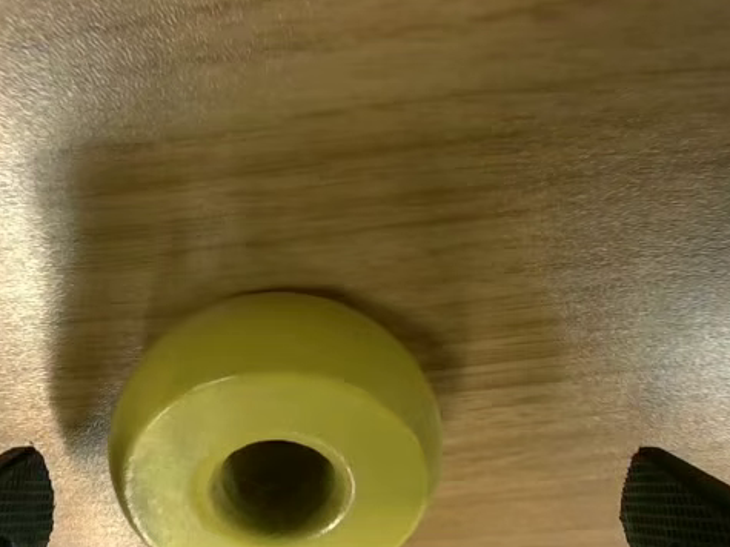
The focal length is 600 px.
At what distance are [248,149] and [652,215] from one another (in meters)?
0.06

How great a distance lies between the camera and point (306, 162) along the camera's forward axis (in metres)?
0.08

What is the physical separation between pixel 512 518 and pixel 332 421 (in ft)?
0.20

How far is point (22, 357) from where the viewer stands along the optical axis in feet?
0.30

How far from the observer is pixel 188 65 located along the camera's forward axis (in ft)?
0.24

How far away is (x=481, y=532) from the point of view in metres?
0.12

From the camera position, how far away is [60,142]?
0.08 m

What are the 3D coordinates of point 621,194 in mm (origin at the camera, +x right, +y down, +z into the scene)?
(37, -11, 88)

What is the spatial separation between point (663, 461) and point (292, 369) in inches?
2.16

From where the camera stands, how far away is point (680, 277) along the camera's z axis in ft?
0.31

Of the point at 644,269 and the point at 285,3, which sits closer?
the point at 285,3

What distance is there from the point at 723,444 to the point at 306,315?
0.09 meters

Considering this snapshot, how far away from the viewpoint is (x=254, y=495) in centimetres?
8.9

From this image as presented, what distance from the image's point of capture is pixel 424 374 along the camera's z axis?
0.326 ft

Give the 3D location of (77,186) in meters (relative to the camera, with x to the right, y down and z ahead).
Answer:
(-0.039, -0.012, 0.079)

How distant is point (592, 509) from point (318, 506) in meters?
0.06

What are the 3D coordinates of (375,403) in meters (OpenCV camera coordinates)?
(0.001, 0.017, 0.077)

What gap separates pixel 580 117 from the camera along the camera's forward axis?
0.268 ft
